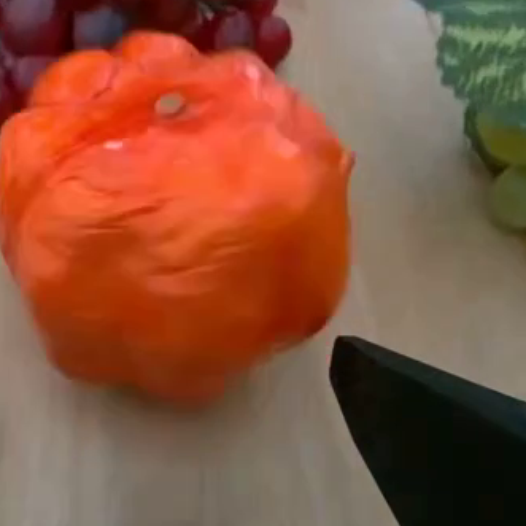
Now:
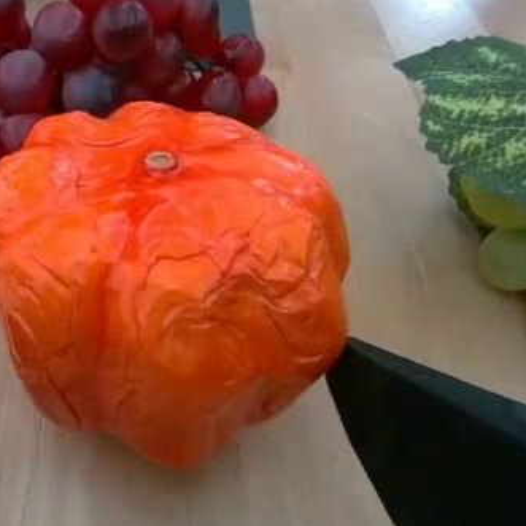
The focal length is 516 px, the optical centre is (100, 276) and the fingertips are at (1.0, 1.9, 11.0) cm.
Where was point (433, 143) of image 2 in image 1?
[449, 77]
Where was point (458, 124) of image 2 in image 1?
[475, 57]
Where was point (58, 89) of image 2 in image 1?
[68, 30]
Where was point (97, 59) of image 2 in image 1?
out of view
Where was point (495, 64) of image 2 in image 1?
out of view
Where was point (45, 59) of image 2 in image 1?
out of view
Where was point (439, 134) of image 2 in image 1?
[455, 67]
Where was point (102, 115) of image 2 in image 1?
[113, 53]
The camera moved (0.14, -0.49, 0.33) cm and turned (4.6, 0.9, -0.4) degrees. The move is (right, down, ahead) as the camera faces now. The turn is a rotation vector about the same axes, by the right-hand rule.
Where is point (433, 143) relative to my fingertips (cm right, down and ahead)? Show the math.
In image 1: (449, 77)
Lens distortion: small, but the point shifts too little to triangulate reliably
Depth by eye ≈ 12.4 cm
Right of the camera = (x − centre x) × depth ÷ focal length = (433 − 100) × 12.4 ÷ 516 = 8.0 cm
Down from the camera = (y − centre y) × depth ÷ focal length = (143 − 276) × 12.4 ÷ 516 = -3.2 cm
From the fingertips = (right, down, depth) − fingertips = (8.0, -3.2, 12.4) − (1.0, 1.9, 11.0) = (7.0, -5.1, 1.4) cm
Would the fingertips close on that exact spot? no
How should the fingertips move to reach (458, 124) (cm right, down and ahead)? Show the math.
In image 1: (475, 57)
Lens distortion: small, but the point shifts too little to triangulate reliably
Depth by eye ≈ 12.1 cm
Right of the camera = (x − centre x) × depth ÷ focal length = (458 − 100) × 12.1 ÷ 516 = 8.4 cm
Down from the camera = (y − centre y) × depth ÷ focal length = (124 − 276) × 12.1 ÷ 516 = -3.6 cm
From the fingertips = (right, down, depth) − fingertips = (8.4, -3.6, 12.1) − (1.0, 1.9, 11.0) = (7.4, -5.5, 1.1) cm
Would the fingertips close on that exact spot? no
